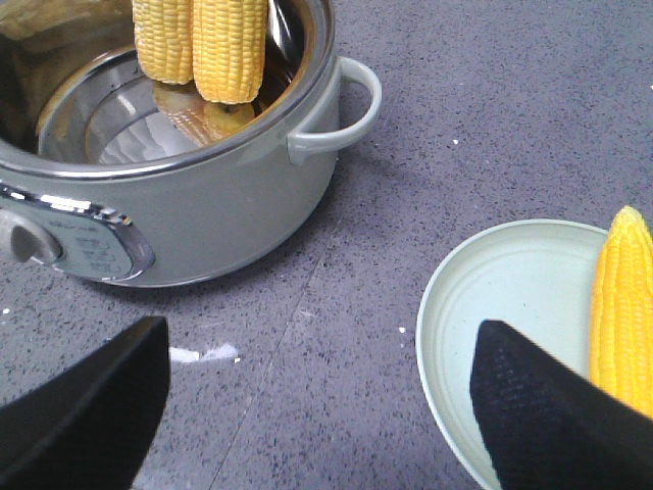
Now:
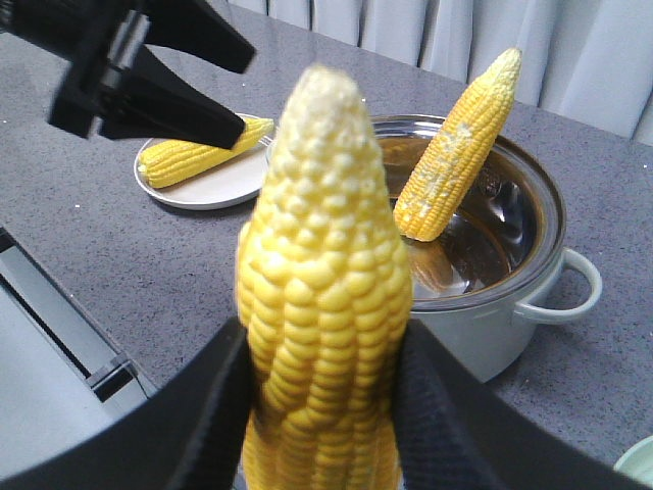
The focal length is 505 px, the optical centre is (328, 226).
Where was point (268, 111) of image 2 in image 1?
out of view
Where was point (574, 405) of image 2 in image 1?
[387, 234]
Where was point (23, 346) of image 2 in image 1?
out of view
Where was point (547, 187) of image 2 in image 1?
out of view
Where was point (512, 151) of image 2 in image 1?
out of view
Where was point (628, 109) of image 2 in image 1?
out of view
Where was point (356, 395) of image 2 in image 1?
out of view
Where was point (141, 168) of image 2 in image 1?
out of view
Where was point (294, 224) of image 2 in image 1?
out of view
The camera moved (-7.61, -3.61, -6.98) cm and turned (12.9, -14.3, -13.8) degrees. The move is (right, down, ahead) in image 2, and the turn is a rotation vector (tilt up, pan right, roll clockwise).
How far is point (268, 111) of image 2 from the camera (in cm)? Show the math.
Match in image 1: out of view, so can't triangulate
Estimated depth ~ 77.9 cm
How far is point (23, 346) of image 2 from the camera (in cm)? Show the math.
Match in image 1: out of view, so can't triangulate
Estimated depth ~ 128.4 cm
